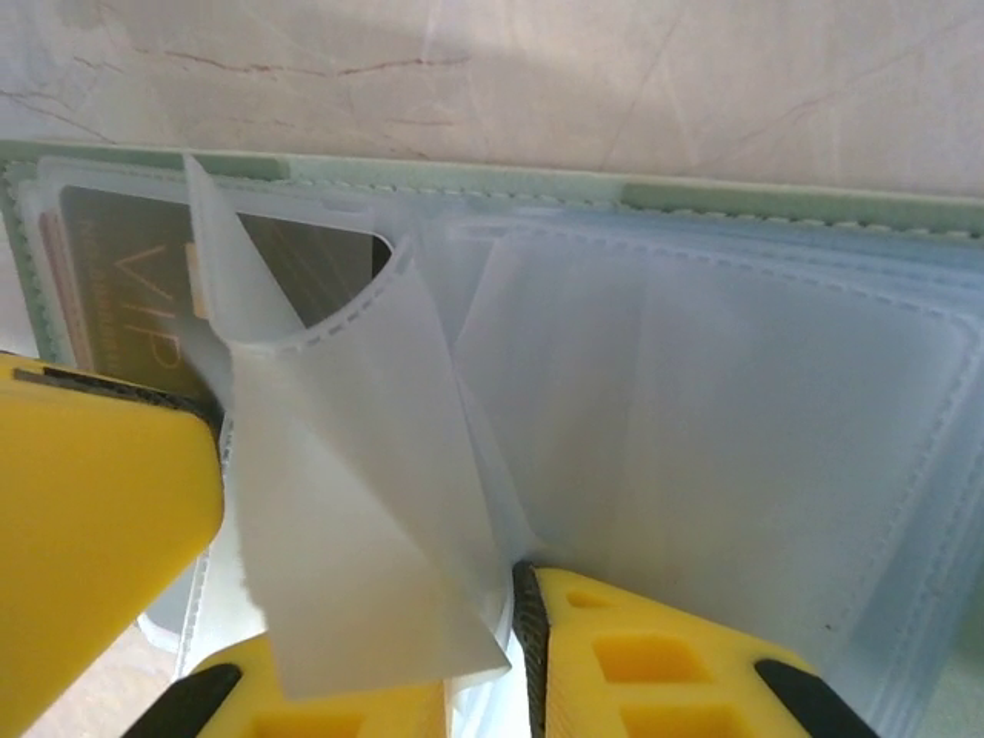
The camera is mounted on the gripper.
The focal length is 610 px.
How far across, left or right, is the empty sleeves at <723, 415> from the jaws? 26 millimeters to the right
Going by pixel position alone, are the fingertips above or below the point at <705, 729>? above
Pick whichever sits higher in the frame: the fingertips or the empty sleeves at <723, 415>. the empty sleeves at <723, 415>
